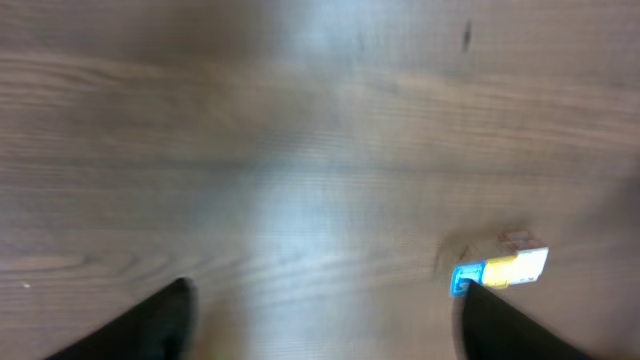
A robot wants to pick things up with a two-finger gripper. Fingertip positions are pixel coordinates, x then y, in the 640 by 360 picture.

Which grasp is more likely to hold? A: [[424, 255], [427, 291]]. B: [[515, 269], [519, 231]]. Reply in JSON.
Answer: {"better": "B", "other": "misses"}

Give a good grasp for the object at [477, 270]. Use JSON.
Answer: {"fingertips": [[477, 286], [503, 220]]}

